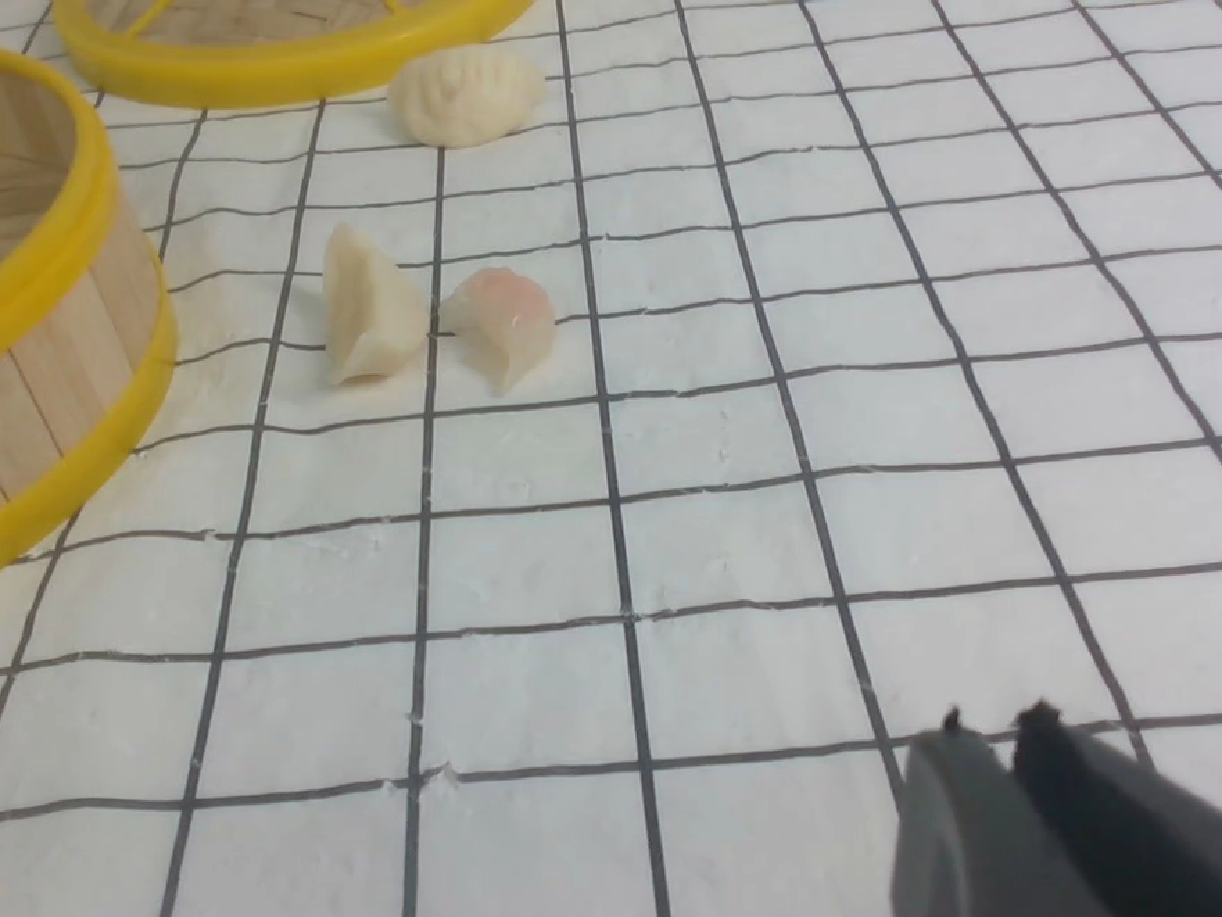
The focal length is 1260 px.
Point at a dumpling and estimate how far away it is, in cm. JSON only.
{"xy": [468, 92], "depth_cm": 47.1}
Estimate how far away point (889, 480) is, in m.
0.313
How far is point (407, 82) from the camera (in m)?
0.482
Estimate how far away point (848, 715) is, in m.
0.265
